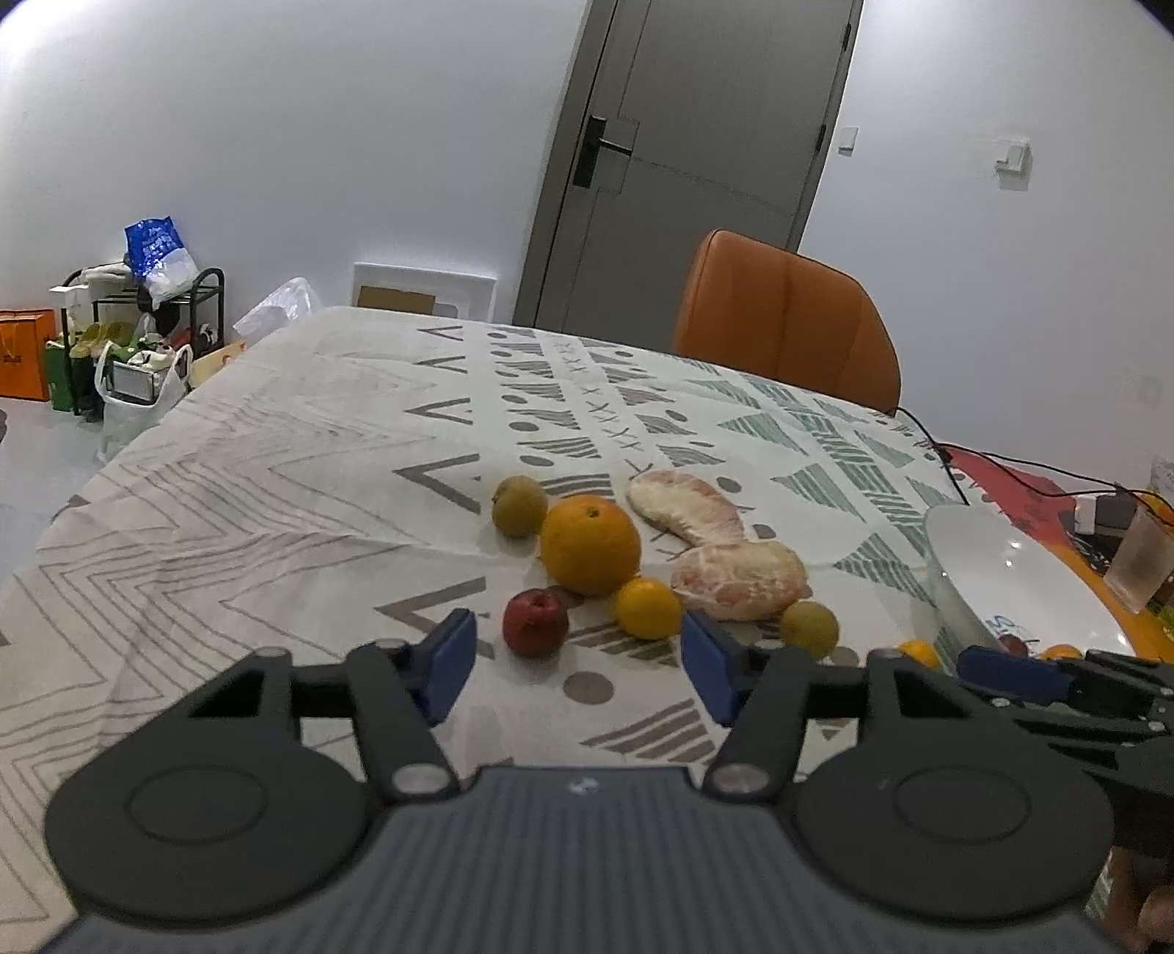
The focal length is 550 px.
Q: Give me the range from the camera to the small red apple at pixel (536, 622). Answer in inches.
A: Approx. 7.2 inches.
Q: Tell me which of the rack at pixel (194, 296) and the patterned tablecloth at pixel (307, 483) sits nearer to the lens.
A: The patterned tablecloth.
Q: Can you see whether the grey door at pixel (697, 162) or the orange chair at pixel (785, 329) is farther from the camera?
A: The grey door.
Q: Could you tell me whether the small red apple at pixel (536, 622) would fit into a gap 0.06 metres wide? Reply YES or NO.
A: YES.
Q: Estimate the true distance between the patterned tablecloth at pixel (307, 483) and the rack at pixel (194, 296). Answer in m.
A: Approx. 1.536 metres.
